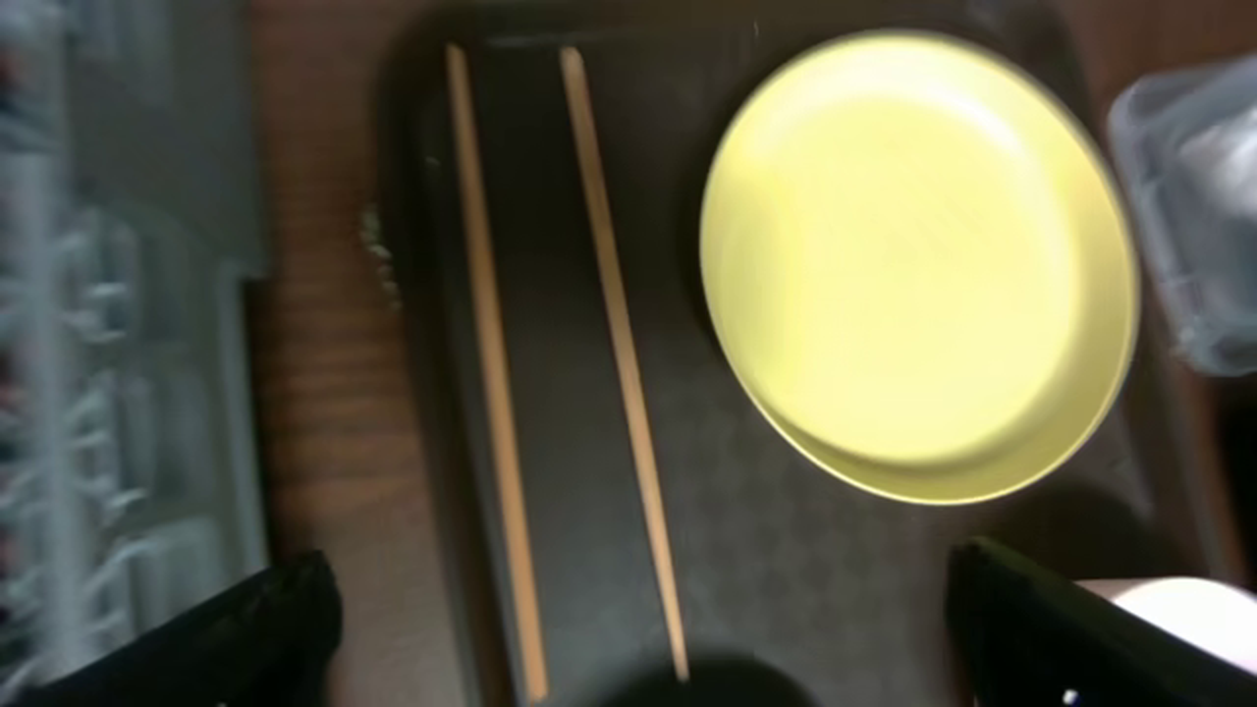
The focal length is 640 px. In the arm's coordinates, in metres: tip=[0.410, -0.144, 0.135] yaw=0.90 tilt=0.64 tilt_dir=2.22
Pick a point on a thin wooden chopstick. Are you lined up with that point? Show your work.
Thin wooden chopstick: at (574, 65)
Going straight down, the gripper lands at: (559, 507)
Offset right in the picture ~ 0.000 m
Offset up in the picture ~ 0.169 m
Picture right, in the arm's axes = (cos(yaw), sin(yaw)) = (cos(0.90), sin(0.90)) = (0.622, 0.783)
Picture up, in the arm's axes = (-sin(yaw), cos(yaw)) = (-0.783, 0.622)
Move = offset right * picture right + offset up * picture up = 0.000 * (0.622, 0.783) + 0.169 * (-0.783, 0.622) = (-0.132, 0.105) m
Goal = tip + move = (0.410, -0.144) + (-0.132, 0.105) = (0.278, -0.039) m
Distance to move = sqrt((-0.132)**2 + 0.105**2) = 0.169 m
Lined up (within 0.02 m)? 0.169 >= 0.02, so no
